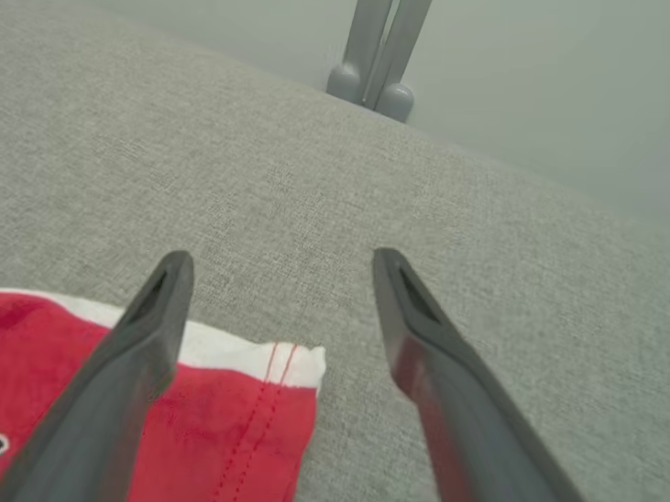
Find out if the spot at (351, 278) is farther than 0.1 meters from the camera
yes
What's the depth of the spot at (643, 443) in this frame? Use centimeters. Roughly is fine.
Maybe 17 centimeters.
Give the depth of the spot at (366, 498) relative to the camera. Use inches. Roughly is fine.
The camera is 5 inches from the spot at (366, 498).
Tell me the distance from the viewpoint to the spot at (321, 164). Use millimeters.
About 227 millimeters.
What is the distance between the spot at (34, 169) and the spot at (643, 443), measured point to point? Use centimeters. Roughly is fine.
My estimate is 25 centimeters.
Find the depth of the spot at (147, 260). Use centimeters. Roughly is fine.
Roughly 16 centimeters from the viewpoint.
